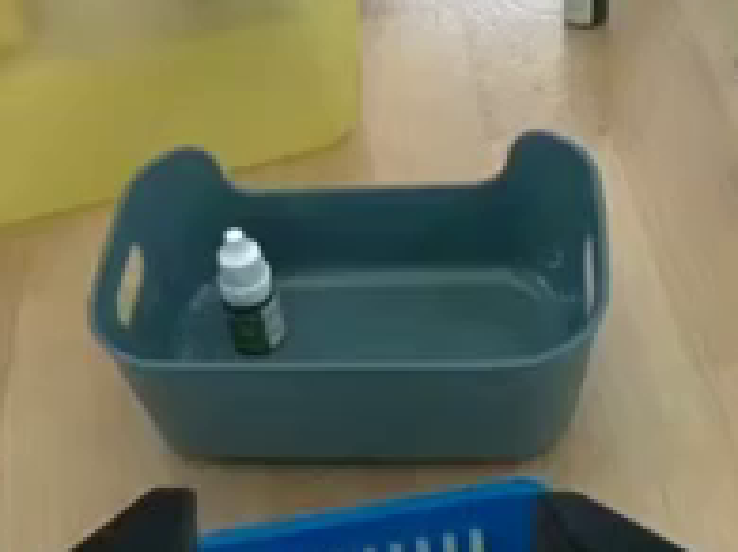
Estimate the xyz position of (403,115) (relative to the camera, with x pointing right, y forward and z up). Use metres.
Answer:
(0.013, 0.521, 0.067)

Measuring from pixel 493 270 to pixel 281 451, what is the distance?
10.8 cm

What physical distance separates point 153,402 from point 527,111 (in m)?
0.223

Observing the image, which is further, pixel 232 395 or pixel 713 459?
pixel 713 459

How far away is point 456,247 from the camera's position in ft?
1.443

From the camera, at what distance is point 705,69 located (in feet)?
1.715

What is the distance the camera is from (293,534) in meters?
0.303

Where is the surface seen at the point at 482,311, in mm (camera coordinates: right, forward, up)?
(38, 432, -13)

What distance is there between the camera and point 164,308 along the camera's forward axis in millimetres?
420

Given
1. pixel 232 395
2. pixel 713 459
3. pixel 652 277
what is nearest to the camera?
pixel 232 395

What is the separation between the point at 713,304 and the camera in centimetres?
42.9

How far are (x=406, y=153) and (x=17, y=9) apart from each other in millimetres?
171

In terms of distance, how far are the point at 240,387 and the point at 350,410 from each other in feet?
0.108

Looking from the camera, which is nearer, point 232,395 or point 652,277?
point 232,395

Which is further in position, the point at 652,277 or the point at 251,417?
the point at 652,277

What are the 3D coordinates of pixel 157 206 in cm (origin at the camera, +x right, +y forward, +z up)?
(-7.3, 41.7, 2.4)

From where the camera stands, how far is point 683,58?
53.1cm

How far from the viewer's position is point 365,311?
0.439 m

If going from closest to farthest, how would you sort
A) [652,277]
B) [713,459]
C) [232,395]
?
[232,395] < [713,459] < [652,277]

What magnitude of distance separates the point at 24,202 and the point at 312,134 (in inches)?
4.76

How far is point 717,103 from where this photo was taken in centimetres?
50.6

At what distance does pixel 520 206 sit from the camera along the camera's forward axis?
425 mm

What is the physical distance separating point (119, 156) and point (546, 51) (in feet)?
0.626
